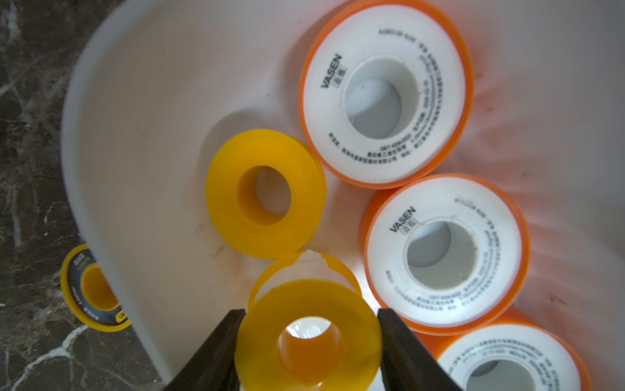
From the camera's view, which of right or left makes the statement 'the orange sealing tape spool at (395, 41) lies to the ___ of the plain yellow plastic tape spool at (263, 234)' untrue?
left
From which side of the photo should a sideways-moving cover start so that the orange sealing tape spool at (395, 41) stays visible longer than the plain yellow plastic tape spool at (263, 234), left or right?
left
